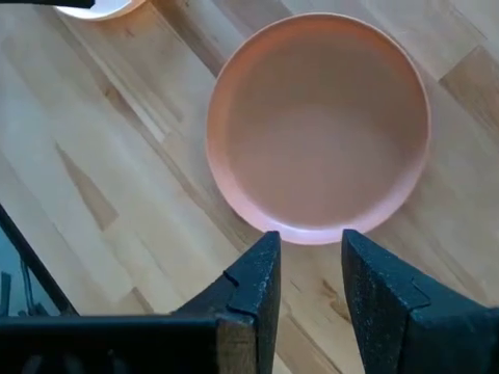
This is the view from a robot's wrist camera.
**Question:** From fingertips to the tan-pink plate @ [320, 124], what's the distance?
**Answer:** 197 millimeters

